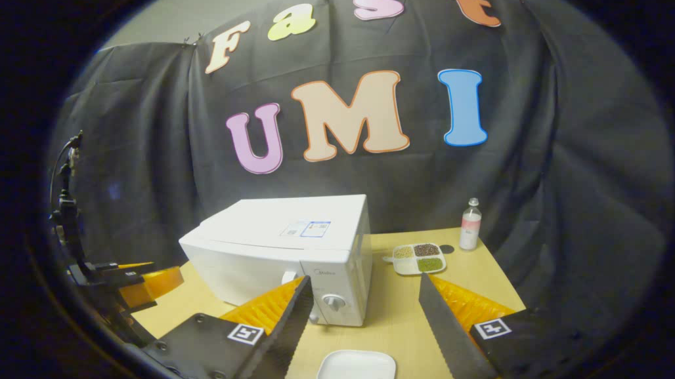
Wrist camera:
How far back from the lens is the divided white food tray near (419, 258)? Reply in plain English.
That's 55.7 centimetres.
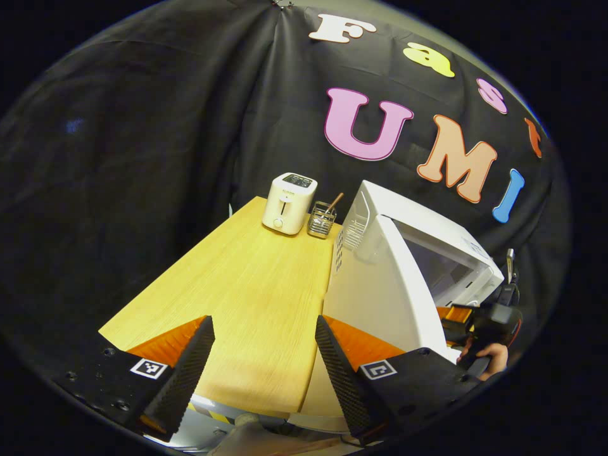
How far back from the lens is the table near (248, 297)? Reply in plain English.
That's 36.3 centimetres.
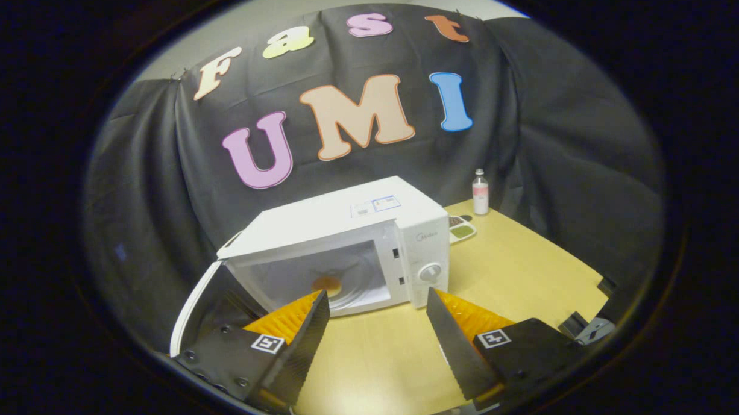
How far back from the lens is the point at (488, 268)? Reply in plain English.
That's 40.2 centimetres.
